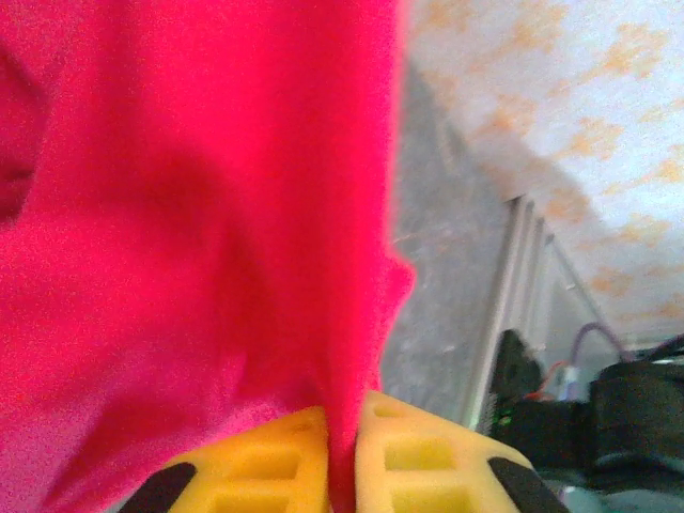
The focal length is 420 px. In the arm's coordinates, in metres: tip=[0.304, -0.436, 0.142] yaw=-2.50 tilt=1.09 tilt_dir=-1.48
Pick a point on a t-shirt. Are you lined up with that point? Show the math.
T-shirt: pixel (192, 235)
Spot straight below the gripper: (146, 425)
Gap right in the picture ~ -0.003 m
Gap up in the picture ~ 0.076 m
Picture right, in the arm's axes = (cos(yaw), sin(yaw)) = (cos(-2.50), sin(-2.50)) = (-0.801, -0.598)
Picture up, in the arm's axes = (-sin(yaw), cos(yaw)) = (0.598, -0.801)
Move = gap right * picture right + gap up * picture up = -0.003 * (-0.801, -0.598) + 0.076 * (0.598, -0.801) = (0.048, -0.059) m
Target = tip + move = (0.304, -0.436) + (0.048, -0.059) = (0.352, -0.495) m
Distance to move = sqrt(0.048**2 + (-0.059)**2) = 0.076 m
Lined up (within 0.02 m)? 0.076 >= 0.02, so no
